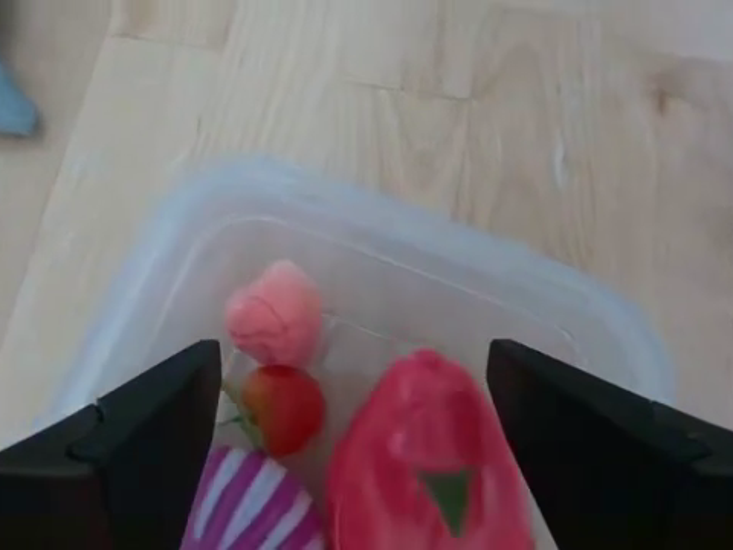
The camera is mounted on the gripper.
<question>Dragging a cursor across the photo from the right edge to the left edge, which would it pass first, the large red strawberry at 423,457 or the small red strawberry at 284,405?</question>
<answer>The large red strawberry</answer>
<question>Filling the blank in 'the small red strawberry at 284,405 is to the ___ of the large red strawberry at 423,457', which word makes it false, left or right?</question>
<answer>Right</answer>
